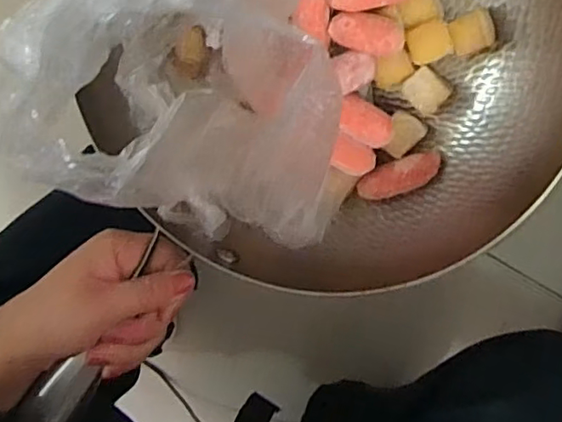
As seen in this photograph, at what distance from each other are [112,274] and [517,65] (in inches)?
9.63

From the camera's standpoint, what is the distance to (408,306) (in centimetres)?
80.0

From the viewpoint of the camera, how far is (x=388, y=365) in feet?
2.65

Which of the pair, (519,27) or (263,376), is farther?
(263,376)

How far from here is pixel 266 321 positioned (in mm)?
799

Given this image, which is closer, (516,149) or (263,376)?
(516,149)

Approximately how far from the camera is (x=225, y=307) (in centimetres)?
78.6

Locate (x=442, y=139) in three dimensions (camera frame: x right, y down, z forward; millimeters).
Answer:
(94, -42, 329)

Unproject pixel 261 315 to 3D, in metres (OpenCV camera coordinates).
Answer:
(-0.027, 0.145, 0.796)

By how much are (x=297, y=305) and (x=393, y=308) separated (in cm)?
13.5

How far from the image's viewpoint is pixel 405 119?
12.60 inches

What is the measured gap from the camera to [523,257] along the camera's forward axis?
773 millimetres

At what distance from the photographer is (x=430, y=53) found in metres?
0.30

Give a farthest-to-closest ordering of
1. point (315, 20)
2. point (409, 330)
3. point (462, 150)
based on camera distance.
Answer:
point (409, 330) → point (462, 150) → point (315, 20)

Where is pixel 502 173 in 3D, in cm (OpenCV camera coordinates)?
(11.8, -2.0, 30.3)

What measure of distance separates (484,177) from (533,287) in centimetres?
53.4

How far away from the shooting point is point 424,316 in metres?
0.80

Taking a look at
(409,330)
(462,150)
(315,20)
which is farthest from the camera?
(409,330)

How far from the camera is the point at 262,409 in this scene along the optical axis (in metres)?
0.57

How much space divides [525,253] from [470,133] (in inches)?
20.37

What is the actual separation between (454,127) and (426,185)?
0.123 feet

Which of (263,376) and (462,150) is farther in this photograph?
(263,376)
